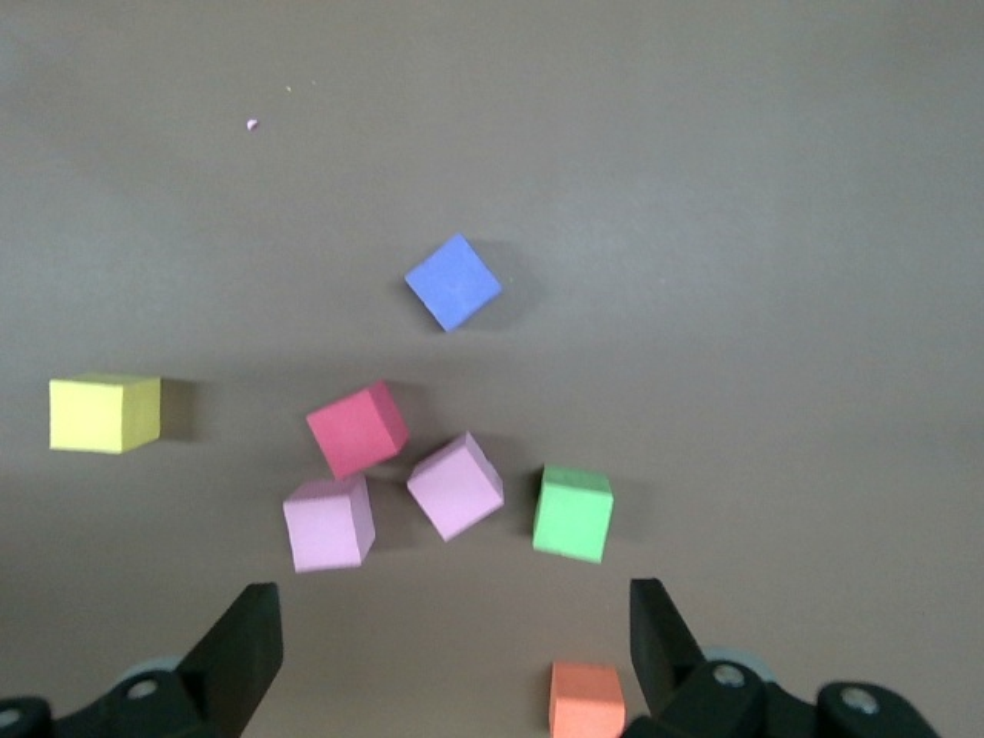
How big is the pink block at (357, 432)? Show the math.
Actual size: about 7.3 cm
Edges: (322, 449), (398, 413)
Size in the image = sqrt((398 - 322)^2 + (449 - 413)^2) = 84 px
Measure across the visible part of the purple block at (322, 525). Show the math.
Actual size: about 7.2 cm
Edges: (289, 531), (371, 517)
Size in the image = sqrt((371 - 289)^2 + (531 - 517)^2) = 83 px
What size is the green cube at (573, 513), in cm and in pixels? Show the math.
Actual size: about 7.6 cm
Edges: (566, 555), (581, 471)
Size in the image = sqrt((581 - 566)^2 + (555 - 471)^2) = 85 px
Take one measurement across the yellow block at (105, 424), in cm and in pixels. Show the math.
Actual size: about 6.9 cm
Edges: (105, 374), (105, 452)
Size in the image = 452 - 374 = 78 px
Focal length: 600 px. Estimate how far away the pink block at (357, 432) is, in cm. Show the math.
Depth = focal length * actual size / size in the image = 600 * 7.3 / 84 = 52.1 cm
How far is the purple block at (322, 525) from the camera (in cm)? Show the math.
Depth = focal length * actual size / size in the image = 600 * 7.2 / 83 = 52.0 cm
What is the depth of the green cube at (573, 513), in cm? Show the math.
Depth = focal length * actual size / size in the image = 600 * 7.6 / 85 = 53.6 cm
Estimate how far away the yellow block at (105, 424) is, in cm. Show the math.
Depth = focal length * actual size / size in the image = 600 * 6.9 / 78 = 53.1 cm
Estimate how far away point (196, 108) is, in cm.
53.0
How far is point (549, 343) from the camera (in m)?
0.55
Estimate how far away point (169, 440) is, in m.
0.57
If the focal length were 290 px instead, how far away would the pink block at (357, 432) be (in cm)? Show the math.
Depth = focal length * actual size / size in the image = 290 * 7.3 / 84 = 25.2 cm
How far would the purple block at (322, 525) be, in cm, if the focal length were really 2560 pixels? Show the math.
Depth = focal length * actual size / size in the image = 2560 * 7.2 / 83 = 222.1 cm
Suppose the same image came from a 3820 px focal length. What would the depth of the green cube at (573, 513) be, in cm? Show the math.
Depth = focal length * actual size / size in the image = 3820 * 7.6 / 85 = 341.6 cm
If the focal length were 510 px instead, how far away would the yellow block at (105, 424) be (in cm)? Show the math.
Depth = focal length * actual size / size in the image = 510 * 6.9 / 78 = 45.1 cm
